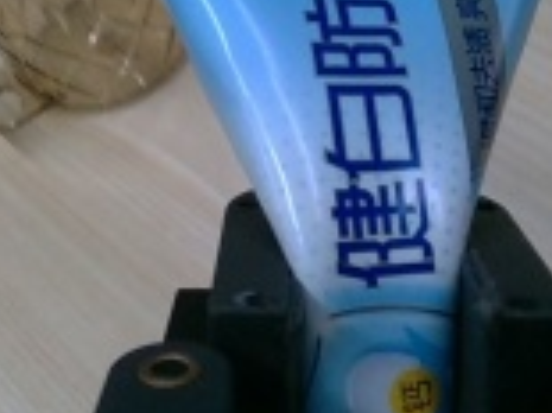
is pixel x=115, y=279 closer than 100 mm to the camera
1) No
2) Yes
1) No
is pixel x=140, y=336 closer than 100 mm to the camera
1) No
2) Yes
1) No
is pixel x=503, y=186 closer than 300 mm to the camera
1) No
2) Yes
2) Yes
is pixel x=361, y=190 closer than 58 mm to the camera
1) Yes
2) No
2) No
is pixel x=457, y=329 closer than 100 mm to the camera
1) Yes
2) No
1) Yes
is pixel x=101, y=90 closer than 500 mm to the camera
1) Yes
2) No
1) Yes
